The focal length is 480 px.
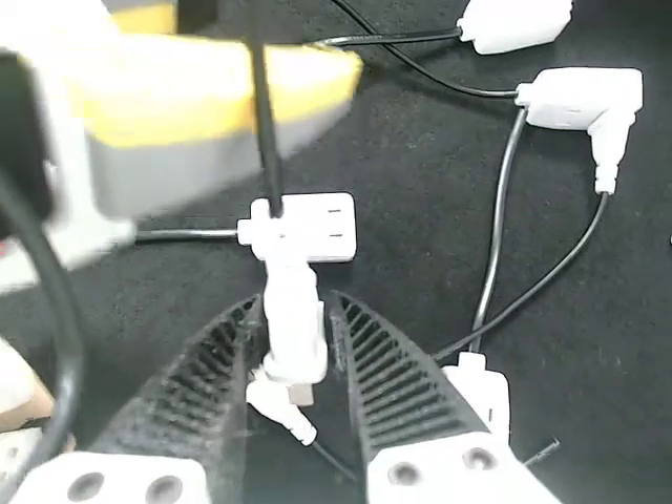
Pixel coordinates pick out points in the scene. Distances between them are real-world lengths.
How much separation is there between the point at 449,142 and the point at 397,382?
189 mm

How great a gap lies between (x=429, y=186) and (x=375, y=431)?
18.5 centimetres

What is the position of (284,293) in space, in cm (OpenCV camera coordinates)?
(-1.1, 1.2, 11.8)

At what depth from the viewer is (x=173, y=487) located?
72 millimetres

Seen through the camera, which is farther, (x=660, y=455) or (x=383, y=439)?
(x=660, y=455)

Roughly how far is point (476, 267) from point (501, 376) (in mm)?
56

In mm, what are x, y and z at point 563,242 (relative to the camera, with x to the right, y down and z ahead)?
(121, -2, 248)

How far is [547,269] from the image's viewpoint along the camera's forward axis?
0.244m

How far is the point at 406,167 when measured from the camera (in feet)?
0.830

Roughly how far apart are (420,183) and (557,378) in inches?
4.62

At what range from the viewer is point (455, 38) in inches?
10.64

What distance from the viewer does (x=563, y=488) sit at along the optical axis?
22.2 centimetres

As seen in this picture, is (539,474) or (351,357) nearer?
(351,357)

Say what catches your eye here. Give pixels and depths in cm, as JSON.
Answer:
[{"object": "white two-prong plug", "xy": [295, 327], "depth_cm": 11.8}, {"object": "white outlet socket", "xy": [306, 225], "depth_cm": 22.6}]

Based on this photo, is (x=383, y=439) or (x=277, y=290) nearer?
(x=383, y=439)

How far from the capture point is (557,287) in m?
0.243

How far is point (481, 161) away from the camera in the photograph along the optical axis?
0.837 ft

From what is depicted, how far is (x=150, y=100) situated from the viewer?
0.284 feet
